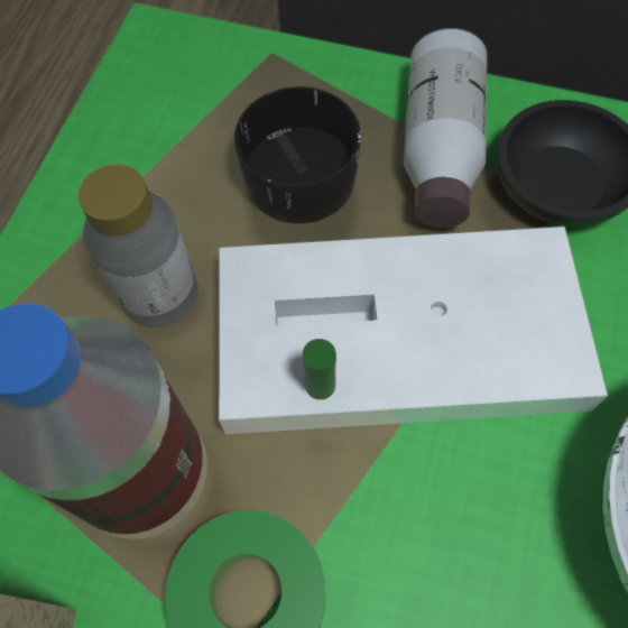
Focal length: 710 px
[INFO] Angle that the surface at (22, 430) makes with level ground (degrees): 57
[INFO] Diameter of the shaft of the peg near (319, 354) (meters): 0.015
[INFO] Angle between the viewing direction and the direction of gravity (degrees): 26
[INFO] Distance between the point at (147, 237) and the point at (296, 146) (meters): 0.142
